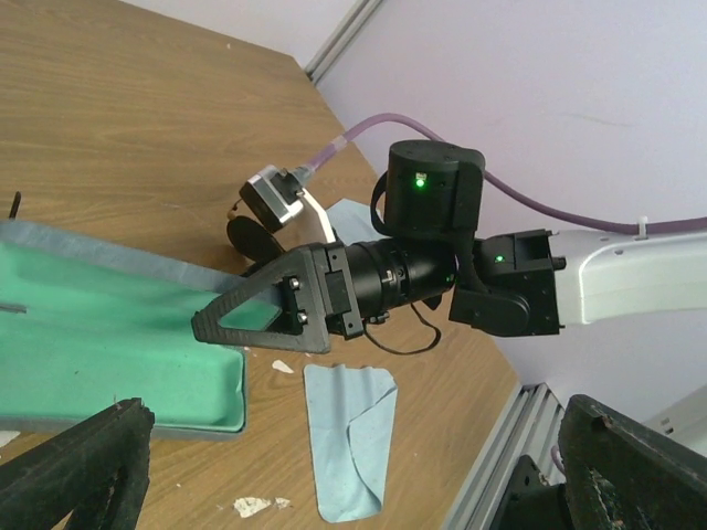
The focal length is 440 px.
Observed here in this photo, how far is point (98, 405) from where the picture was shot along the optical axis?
0.892 ft

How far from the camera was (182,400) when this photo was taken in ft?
1.019

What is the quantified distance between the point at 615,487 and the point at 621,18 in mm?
724

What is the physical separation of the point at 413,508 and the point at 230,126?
0.476m

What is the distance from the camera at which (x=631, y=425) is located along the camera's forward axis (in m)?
0.075

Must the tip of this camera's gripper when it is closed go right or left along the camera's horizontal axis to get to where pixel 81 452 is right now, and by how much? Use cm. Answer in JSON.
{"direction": "left", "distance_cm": 4.6}

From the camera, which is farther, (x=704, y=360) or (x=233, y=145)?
(x=704, y=360)

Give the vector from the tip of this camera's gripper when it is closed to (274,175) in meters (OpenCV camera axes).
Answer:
(-0.055, -0.100, 0.206)

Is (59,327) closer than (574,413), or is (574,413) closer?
(574,413)

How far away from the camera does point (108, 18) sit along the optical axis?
0.498 metres

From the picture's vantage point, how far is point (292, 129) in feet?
2.126

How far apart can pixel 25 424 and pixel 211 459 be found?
0.115 m

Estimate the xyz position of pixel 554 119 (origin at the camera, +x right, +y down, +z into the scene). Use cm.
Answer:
(31.0, -23.0, 66.1)

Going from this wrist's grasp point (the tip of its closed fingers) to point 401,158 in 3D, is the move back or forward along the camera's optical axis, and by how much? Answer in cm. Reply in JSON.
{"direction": "forward", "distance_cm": 19.8}

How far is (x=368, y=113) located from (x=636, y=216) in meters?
0.487

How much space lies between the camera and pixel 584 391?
707 mm

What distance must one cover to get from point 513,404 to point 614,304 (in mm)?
406

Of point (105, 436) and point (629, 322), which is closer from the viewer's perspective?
point (105, 436)

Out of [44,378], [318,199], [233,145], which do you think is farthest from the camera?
[318,199]

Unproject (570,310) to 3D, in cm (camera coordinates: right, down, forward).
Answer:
(15.2, 2.9, 30.0)

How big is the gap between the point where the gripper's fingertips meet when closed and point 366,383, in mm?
368

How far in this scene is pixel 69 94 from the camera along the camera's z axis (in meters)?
0.396

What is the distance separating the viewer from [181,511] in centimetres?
27.2

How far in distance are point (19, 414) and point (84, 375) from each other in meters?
0.040

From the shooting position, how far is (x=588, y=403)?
0.084 m

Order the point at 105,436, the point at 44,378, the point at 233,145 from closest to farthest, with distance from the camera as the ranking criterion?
the point at 105,436, the point at 44,378, the point at 233,145

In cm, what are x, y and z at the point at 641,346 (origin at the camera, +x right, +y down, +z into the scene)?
(43.9, 11.6, 65.2)
